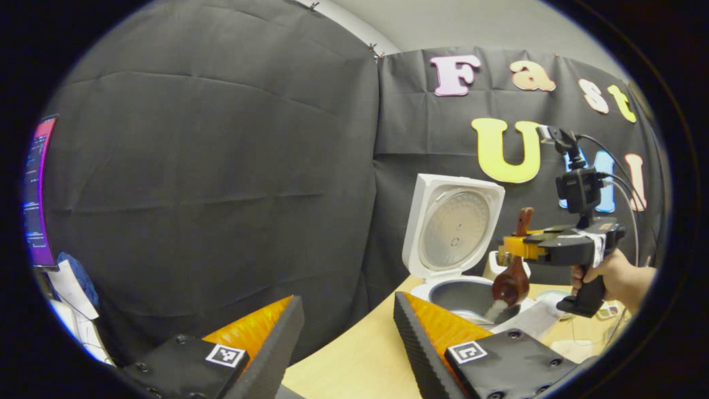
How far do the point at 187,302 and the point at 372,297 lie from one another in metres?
0.885

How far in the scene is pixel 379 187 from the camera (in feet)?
3.623

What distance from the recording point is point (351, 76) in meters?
1.020

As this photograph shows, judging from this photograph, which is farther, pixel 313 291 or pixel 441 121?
pixel 441 121

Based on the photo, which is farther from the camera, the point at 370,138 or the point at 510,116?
the point at 370,138

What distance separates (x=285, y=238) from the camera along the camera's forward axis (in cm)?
73.1

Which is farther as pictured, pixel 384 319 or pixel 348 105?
pixel 348 105

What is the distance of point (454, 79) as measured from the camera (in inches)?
37.48

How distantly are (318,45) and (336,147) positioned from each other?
0.648 metres

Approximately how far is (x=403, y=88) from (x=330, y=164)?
2.500 ft

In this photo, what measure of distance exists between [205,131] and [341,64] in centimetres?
85.7

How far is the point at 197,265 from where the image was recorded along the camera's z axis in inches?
19.07

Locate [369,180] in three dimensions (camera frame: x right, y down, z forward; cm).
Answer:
(7.7, -11.1, 110.7)

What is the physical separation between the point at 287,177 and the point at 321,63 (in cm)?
68.3

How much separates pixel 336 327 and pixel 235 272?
2.122 ft

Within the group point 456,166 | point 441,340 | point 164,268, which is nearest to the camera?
point 441,340

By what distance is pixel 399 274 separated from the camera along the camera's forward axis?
3.250ft

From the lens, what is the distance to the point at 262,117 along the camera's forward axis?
642 mm

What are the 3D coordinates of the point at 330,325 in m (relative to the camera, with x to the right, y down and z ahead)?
(-0.109, 0.691, 0.878)

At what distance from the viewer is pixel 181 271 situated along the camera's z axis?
44.1cm

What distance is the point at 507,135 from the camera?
2.558 ft

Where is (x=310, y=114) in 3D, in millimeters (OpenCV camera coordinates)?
(-175, -396, 808)

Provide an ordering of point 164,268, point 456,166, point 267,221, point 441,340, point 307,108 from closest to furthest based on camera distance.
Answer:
point 441,340 → point 164,268 → point 267,221 → point 307,108 → point 456,166
